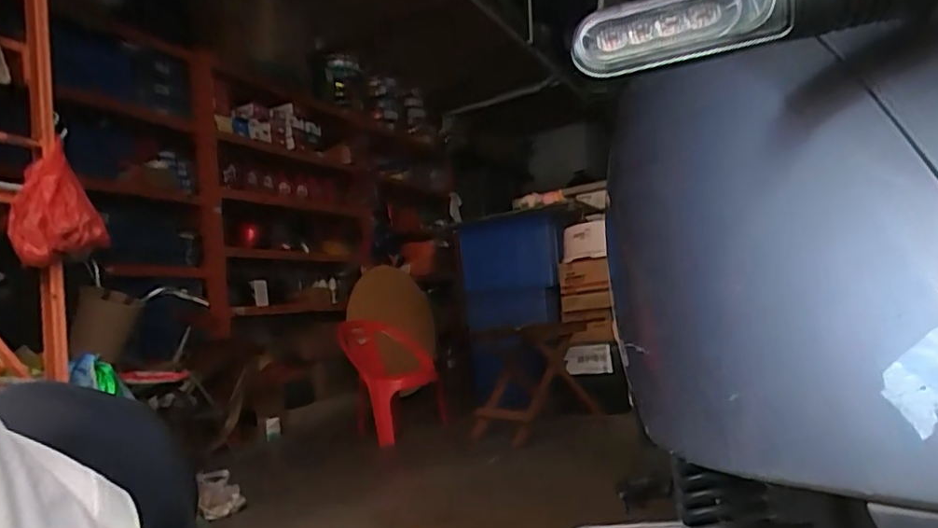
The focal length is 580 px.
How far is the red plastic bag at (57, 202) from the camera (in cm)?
129.1
